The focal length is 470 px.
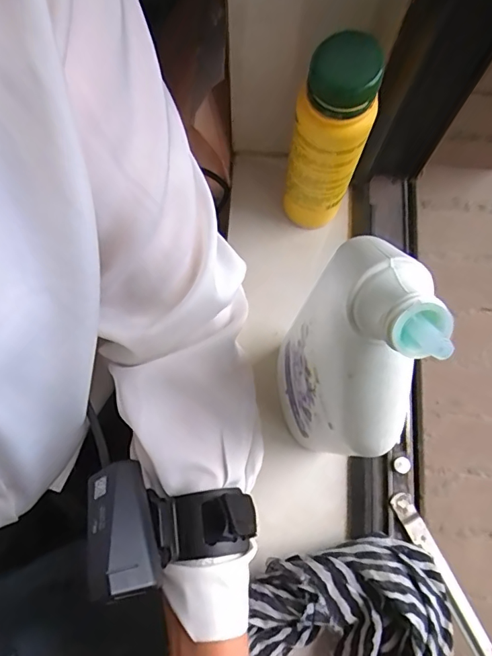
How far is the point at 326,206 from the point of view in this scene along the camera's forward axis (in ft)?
1.219

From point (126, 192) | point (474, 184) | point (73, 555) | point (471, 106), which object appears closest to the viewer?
point (126, 192)

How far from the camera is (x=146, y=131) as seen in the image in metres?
0.218

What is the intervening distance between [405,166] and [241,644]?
38.2cm

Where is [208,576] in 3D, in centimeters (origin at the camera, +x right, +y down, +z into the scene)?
(-2.0, 13.5, 24.8)

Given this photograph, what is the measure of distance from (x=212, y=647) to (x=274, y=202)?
342 mm

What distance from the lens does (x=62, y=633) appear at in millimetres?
576

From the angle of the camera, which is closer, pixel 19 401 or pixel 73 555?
pixel 19 401

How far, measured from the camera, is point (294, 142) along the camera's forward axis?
1.039 ft

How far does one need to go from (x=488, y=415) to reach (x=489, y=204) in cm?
20.5

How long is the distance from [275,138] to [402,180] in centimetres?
12.3

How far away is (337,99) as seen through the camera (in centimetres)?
26.9

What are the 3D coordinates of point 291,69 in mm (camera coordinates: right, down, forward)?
(37, -214, 401)

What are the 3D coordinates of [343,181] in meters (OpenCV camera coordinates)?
(0.070, -0.106, 0.346)

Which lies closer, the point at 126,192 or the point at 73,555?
the point at 126,192

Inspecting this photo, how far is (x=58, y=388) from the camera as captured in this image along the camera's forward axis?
247 millimetres

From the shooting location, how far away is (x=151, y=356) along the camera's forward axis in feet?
0.907

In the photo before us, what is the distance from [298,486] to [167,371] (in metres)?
0.157

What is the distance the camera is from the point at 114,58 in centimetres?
19.4

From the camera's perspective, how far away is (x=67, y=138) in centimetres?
17.6

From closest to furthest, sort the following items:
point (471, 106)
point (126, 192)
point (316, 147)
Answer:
point (126, 192)
point (316, 147)
point (471, 106)

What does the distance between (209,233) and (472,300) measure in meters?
0.288

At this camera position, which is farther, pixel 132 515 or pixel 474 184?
pixel 474 184
